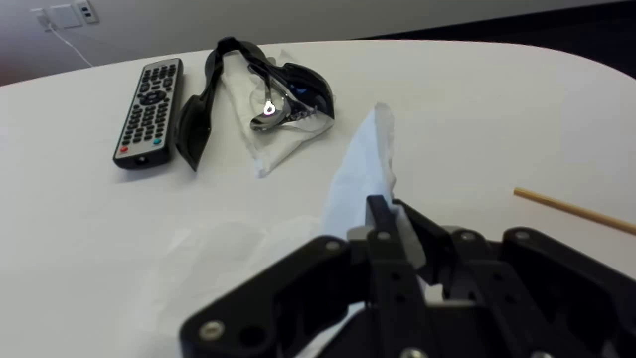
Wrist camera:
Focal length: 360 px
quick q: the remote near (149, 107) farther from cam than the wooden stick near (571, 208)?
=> Yes.
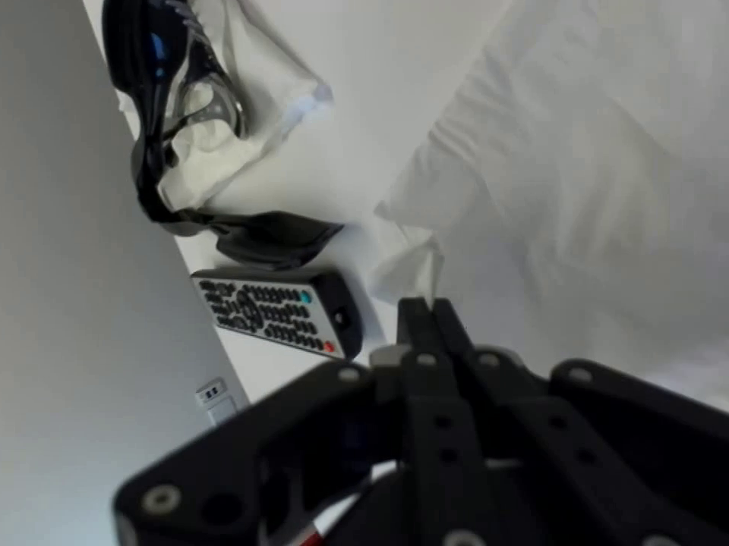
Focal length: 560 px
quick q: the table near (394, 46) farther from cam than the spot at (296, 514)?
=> Yes.
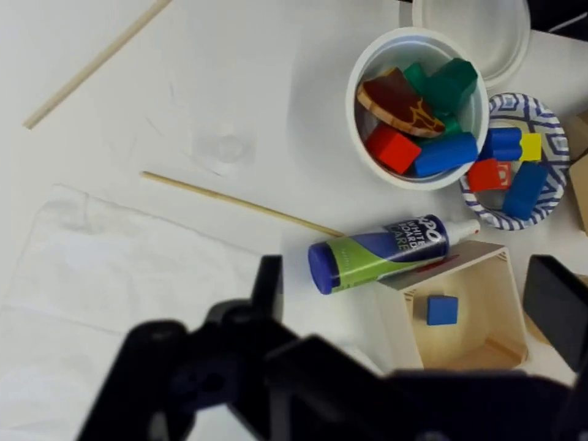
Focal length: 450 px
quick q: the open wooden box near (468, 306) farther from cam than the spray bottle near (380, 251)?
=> Yes.
